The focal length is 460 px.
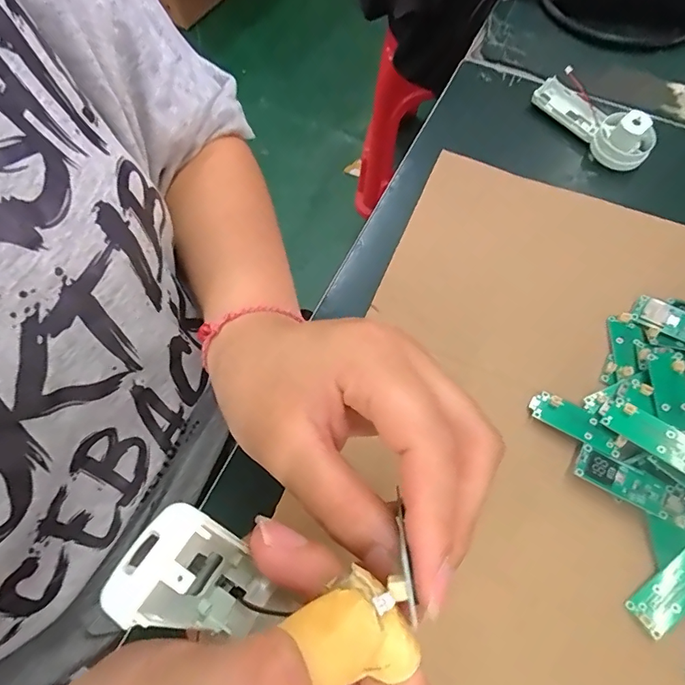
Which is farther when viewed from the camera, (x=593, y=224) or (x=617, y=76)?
(x=617, y=76)

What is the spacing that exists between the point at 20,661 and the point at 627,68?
22.77 inches

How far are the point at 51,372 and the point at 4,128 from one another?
84 mm

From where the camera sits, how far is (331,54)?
1532 millimetres

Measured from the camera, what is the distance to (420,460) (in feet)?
0.389

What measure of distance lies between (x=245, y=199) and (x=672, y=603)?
1.031 ft

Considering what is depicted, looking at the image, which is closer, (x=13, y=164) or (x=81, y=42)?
(x=13, y=164)

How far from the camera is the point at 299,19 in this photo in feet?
5.147

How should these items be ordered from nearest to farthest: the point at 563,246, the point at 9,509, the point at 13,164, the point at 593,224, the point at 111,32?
1. the point at 13,164
2. the point at 9,509
3. the point at 111,32
4. the point at 593,224
5. the point at 563,246

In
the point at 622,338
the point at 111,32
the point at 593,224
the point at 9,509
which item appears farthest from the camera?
the point at 593,224

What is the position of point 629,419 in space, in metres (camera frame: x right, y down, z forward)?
(0.155, 0.041, 0.236)

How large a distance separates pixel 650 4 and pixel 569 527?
0.404 m

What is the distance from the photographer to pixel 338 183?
124.0cm

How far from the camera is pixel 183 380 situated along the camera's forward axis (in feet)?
0.788

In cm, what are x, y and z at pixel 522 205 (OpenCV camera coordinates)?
(14.0, -10.5, 34.8)

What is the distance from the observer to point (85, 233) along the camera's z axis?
179 millimetres

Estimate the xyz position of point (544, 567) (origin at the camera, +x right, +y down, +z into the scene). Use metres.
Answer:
(0.104, 0.116, 0.225)

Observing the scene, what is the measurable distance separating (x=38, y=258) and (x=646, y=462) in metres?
0.288

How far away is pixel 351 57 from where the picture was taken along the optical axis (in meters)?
1.499

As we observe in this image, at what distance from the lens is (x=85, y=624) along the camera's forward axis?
0.273 m

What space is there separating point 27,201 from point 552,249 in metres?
0.339

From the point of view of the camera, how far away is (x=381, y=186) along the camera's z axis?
3.519 feet

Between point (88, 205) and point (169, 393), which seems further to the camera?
point (169, 393)
